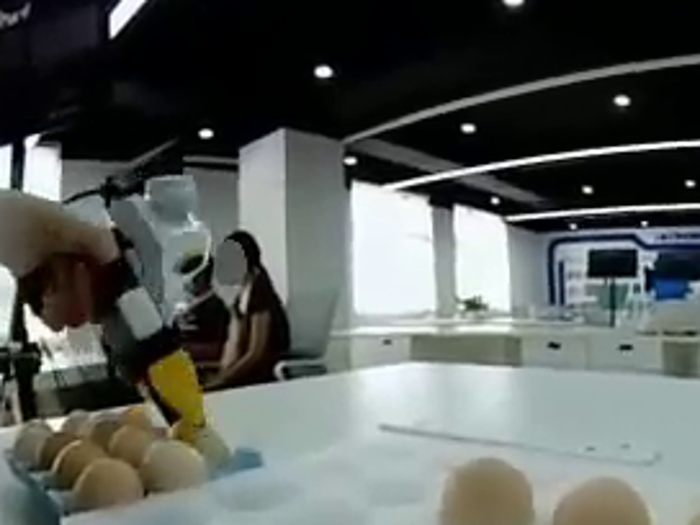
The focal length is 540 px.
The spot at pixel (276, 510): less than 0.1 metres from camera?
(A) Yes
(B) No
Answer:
B
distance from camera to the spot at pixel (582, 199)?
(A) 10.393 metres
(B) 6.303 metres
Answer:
B
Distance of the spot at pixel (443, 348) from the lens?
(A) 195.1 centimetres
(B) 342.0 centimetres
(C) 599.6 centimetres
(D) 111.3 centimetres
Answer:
B
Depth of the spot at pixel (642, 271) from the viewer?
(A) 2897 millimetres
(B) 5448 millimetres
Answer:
B
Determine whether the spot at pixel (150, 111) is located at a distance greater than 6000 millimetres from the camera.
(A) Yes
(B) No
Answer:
B
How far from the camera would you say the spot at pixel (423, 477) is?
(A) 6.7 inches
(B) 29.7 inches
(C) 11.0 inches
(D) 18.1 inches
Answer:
C
